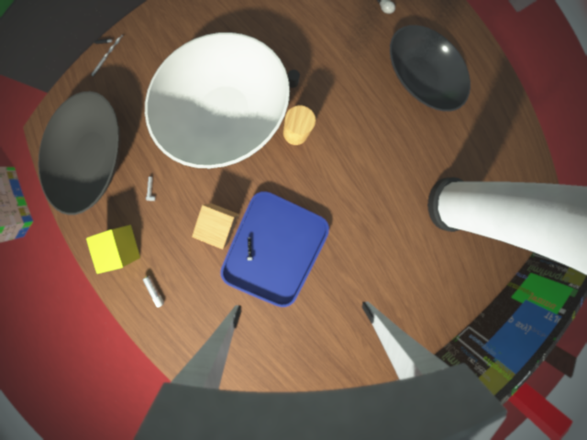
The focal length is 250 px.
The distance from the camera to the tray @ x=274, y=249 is 0.36 metres.
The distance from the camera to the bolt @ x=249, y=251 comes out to 0.35 metres.
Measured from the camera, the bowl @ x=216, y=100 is 0.33 metres away.
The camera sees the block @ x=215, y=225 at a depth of 0.31 metres.
